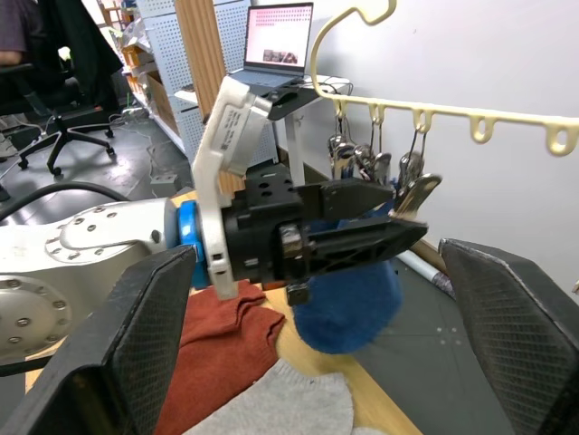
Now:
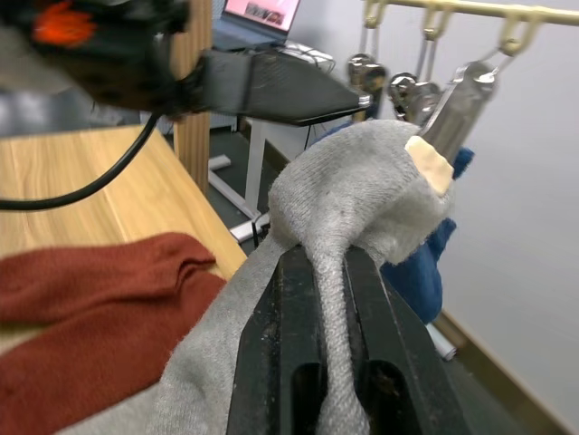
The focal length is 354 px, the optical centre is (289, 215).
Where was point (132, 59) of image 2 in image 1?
moved
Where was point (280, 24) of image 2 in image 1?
[295, 63]
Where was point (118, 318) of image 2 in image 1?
[198, 353]
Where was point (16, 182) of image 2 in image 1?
hidden
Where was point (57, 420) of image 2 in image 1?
out of view
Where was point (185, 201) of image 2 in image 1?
hidden
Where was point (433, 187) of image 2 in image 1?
moved
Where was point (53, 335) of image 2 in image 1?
hidden
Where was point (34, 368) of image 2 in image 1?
hidden
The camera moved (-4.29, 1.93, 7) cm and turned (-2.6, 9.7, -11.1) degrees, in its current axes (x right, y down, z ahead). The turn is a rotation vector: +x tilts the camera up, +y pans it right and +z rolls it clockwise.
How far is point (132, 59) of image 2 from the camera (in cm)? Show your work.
Same point in image 1: it moved, so can't triangulate
Estimated depth ≈ 9.3 cm
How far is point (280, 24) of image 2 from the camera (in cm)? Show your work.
Same point in image 1: (295, 63)
Lens distortion: small
Corrected for the turn = (295, 63) rotated by (2.6, -9.7, 11.1) degrees = (266, 41)
Parallax in y = 41 - 24 = 17 px
Pixels from centre = 41 - 215 = -174 px
Depth = (focal length * move down - pixels from centre * move ahead) / parallax = (354 * 1.93 - (-174) * 7) / 17 = (683.22 - (-1218)) / 17 = 1901.22 / 17 = 111.8 cm
